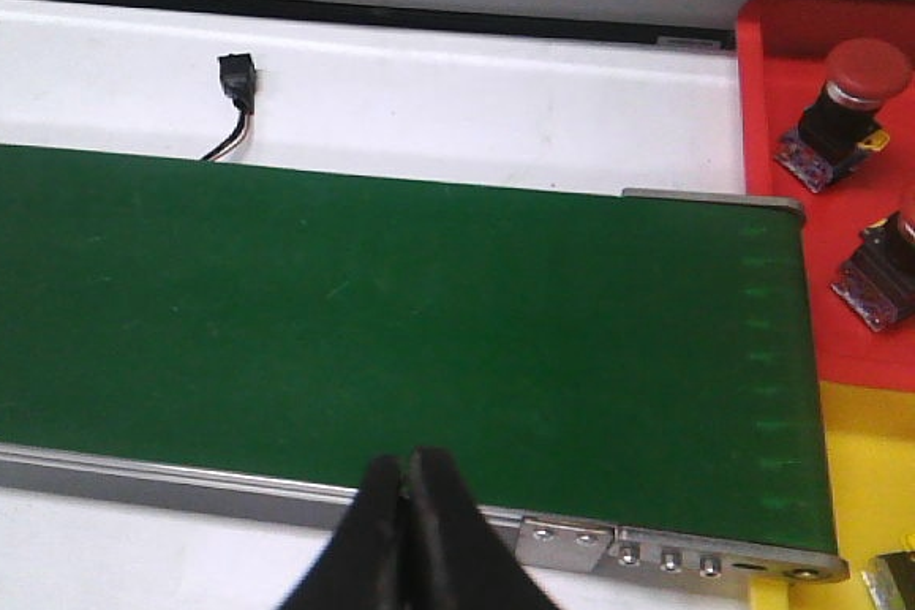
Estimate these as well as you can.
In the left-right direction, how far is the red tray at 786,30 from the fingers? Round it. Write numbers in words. Right by twenty-two centimetres
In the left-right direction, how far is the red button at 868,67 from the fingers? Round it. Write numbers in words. Right by twenty-one centimetres
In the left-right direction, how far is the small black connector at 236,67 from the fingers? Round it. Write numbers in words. Left by eleven centimetres
